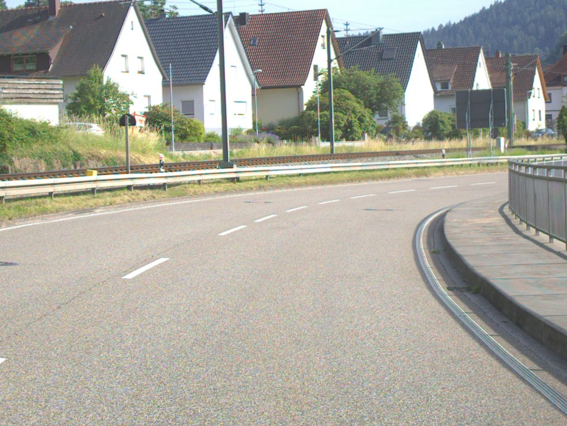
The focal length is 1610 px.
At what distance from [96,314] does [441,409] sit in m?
5.87

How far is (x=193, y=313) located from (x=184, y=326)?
122 cm

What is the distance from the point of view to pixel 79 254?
2325cm

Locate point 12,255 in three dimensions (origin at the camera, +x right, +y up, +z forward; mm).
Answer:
(-3854, -600, 22833)

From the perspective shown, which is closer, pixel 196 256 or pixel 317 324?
pixel 317 324

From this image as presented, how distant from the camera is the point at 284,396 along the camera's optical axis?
1041 centimetres

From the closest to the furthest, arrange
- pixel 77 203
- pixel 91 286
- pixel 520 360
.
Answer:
pixel 520 360
pixel 91 286
pixel 77 203

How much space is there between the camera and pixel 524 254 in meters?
22.2

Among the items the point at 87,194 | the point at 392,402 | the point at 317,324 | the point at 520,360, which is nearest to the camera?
the point at 392,402

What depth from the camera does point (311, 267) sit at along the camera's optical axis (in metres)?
22.0

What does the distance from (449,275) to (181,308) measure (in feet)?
19.7

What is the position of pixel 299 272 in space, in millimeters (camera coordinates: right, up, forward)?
(217, -771, 21066)

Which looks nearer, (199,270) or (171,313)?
(171,313)

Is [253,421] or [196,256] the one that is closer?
[253,421]

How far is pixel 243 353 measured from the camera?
12.6 metres

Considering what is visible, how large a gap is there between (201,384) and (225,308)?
5.38 m

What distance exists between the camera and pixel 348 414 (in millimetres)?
9715

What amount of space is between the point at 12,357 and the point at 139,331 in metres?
2.13

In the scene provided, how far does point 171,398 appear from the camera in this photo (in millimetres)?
10179

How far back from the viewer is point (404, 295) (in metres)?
18.1

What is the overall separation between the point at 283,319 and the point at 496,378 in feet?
13.6

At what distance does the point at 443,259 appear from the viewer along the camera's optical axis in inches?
954

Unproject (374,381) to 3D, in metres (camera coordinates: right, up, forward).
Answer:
(0.63, -1.15, 11.13)
